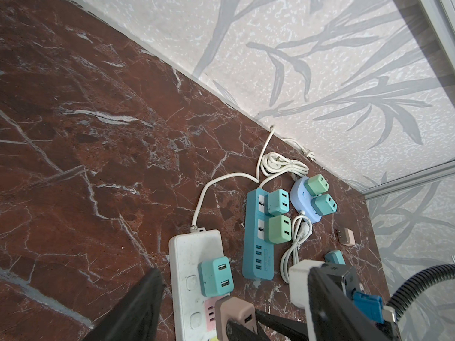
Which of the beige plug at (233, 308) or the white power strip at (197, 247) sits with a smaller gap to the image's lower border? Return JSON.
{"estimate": "the beige plug"}
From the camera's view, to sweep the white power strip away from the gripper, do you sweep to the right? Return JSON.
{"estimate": "no"}
